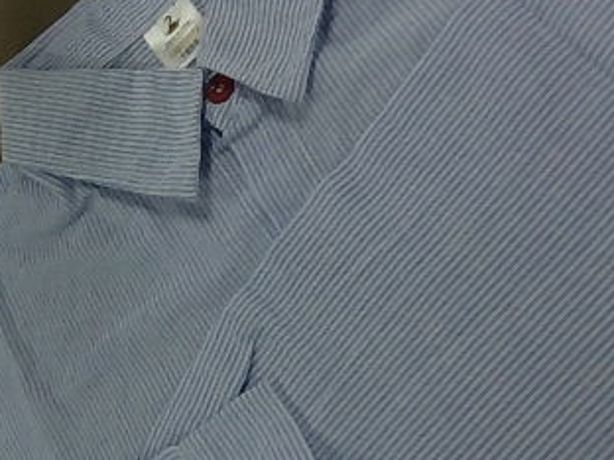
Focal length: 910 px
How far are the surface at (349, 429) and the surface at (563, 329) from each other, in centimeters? My estimate is 8.0 centimeters.
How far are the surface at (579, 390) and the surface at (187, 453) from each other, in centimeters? My estimate is 14.2 centimeters.
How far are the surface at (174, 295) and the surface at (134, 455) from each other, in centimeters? My estimate is 6.6 centimeters.
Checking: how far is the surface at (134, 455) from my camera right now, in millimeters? It's roughly 361 millimeters from the lens.
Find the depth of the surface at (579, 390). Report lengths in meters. The surface at (579, 390) sits about 0.290 meters away.
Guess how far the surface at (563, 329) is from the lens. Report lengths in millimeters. The camera is 294 millimeters from the surface at (563, 329).
